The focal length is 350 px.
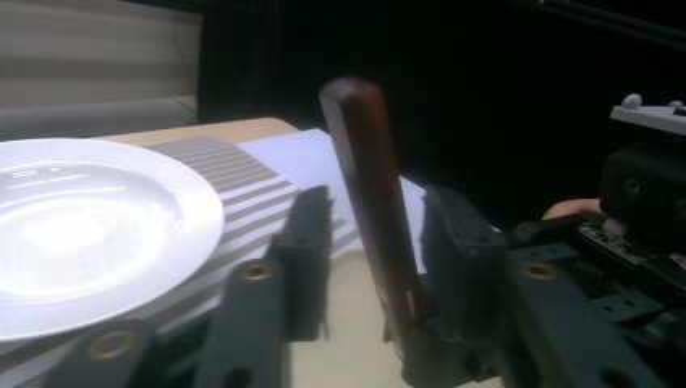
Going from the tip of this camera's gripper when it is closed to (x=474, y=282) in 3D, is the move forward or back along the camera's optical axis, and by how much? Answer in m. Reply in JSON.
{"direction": "back", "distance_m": 0.035}

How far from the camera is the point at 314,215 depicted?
0.090 metres

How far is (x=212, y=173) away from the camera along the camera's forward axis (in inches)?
16.00

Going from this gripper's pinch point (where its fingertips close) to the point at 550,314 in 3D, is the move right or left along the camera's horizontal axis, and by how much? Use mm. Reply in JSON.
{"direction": "right", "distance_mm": 26}

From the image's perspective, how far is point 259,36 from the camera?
4.399ft

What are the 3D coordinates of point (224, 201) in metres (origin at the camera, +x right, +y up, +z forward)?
(-0.125, -0.007, 0.369)

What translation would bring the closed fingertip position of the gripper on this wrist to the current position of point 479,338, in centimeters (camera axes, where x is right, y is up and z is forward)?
(3.1, -3.6, -0.9)

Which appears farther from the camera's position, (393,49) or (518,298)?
(393,49)

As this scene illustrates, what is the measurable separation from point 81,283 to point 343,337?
0.607 ft

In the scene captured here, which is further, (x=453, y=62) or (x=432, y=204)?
(x=453, y=62)

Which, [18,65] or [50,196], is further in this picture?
[18,65]

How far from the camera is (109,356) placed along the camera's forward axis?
5.5cm

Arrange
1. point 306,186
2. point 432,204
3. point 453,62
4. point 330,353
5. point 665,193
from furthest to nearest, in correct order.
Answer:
1. point 453,62
2. point 306,186
3. point 330,353
4. point 665,193
5. point 432,204

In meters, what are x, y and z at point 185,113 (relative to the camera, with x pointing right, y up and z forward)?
(-0.882, 0.449, 1.952)

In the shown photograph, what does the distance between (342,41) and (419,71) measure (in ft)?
0.933

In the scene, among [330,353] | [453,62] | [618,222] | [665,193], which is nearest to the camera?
[665,193]

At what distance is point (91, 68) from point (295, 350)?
1512 mm

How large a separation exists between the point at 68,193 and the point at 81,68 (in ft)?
4.299

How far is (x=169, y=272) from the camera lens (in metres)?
0.237

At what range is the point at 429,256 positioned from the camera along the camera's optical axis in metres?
0.105

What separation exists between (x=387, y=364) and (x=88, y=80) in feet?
5.095

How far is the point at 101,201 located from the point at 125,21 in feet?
4.469

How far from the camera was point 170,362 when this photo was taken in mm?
64

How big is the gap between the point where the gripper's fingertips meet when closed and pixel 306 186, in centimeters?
33.6

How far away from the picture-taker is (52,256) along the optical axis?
247mm

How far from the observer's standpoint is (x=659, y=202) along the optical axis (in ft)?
0.445

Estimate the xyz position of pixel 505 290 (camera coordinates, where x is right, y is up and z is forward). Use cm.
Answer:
(3.4, -2.0, 7.3)
